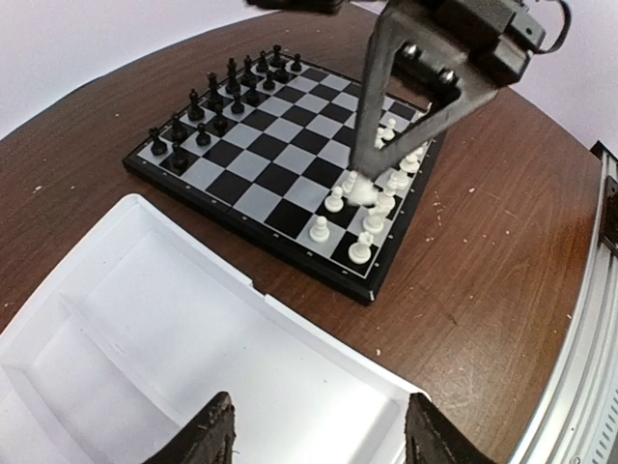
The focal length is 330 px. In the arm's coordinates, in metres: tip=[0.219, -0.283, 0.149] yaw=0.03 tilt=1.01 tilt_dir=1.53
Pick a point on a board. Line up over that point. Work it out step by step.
Board: at (263, 178)
Where the gripper would land: (299, 422)
Error right in the picture ≈ -0.042 m
Error up in the picture ≈ 0.203 m
Picture right, in the arm's axes = (cos(yaw), sin(yaw)) = (cos(0.03), sin(0.03)) = (1.000, 0.030)
Picture up, in the arm's axes = (-sin(yaw), cos(yaw)) = (-0.030, 1.000)
Move = error right · picture right + error up · picture up = -0.042 · (1.000, 0.030) + 0.203 · (-0.030, 1.000) = (-0.048, 0.202) m
Goal = tip + move = (0.219, -0.283) + (-0.048, 0.202) = (0.171, -0.081) m
Distance to move = √((-0.048)² + 0.202²) = 0.208 m
Lined up before moving (within 0.02 m)? 0.208 ≥ 0.02, so no
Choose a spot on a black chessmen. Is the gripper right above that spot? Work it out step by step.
Black chessmen: at (159, 147)
Where the gripper would land: (299, 422)
Error right in the picture ≈ -0.152 m
Error up in the picture ≈ 0.232 m
Picture right, in the arm's axes = (cos(yaw), sin(yaw)) = (cos(0.03), sin(0.03)) = (1.000, 0.030)
Picture up, in the arm's axes = (-sin(yaw), cos(yaw)) = (-0.030, 1.000)
Move = error right · picture right + error up · picture up = -0.152 · (1.000, 0.030) + 0.232 · (-0.030, 1.000) = (-0.159, 0.227) m
Goal = tip + move = (0.219, -0.283) + (-0.159, 0.227) = (0.060, -0.056) m
Distance to move = √((-0.159)² + 0.227²) = 0.277 m
Lined up (within 0.02 m)? 0.277 ≥ 0.02, so no
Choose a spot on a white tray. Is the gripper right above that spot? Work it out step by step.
White tray: at (142, 326)
Where the gripper would land: (299, 422)
Error right in the picture ≈ -0.124 m
Error up in the picture ≈ 0.060 m
Picture right, in the arm's axes = (cos(yaw), sin(yaw)) = (cos(0.03), sin(0.03)) = (1.000, 0.030)
Picture up, in the arm's axes = (-sin(yaw), cos(yaw)) = (-0.030, 1.000)
Move = error right · picture right + error up · picture up = -0.124 · (1.000, 0.030) + 0.060 · (-0.030, 1.000) = (-0.126, 0.056) m
Goal = tip + move = (0.219, -0.283) + (-0.126, 0.056) = (0.093, -0.227) m
Distance to move = √((-0.126)² + 0.056²) = 0.138 m
Lined up (within 0.02 m)? 0.138 ≥ 0.02, so no
